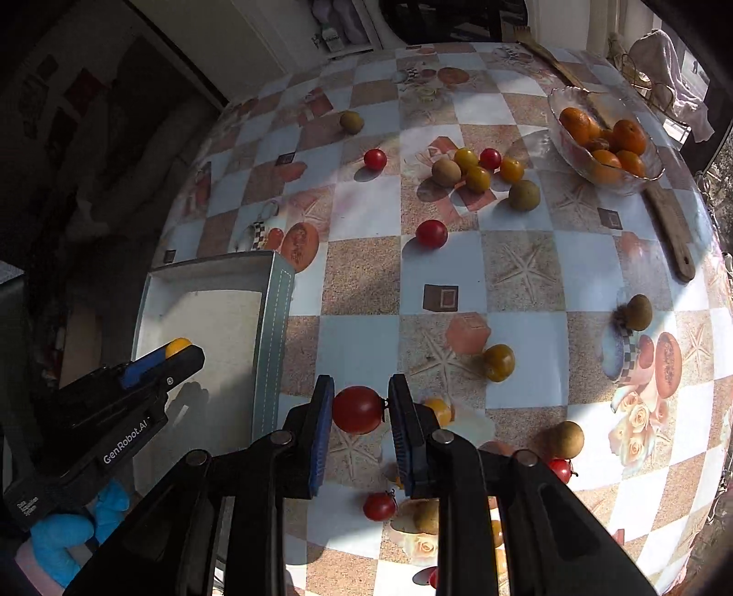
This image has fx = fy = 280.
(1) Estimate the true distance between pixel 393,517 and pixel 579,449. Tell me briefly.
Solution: The 3D distance between pixel 393,517 and pixel 579,449 comes to 5.5 inches.
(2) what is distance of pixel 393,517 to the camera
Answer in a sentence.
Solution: The distance between the camera and pixel 393,517 comes out to 6.6 inches.
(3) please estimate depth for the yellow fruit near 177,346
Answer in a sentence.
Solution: From where the picture was taken, the yellow fruit near 177,346 is about 7.1 inches away.
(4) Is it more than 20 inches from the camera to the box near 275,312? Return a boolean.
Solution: false
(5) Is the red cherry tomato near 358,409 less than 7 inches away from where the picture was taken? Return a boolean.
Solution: true
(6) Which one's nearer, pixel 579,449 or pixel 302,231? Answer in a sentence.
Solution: Looking at pixel 579,449 and pixel 302,231, the camera sits closer to pixel 579,449.
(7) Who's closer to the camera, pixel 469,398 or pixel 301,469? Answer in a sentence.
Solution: In the depth comparison of pixel 469,398 and pixel 301,469, the closer one is pixel 301,469.
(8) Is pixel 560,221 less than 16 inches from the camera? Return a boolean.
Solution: true
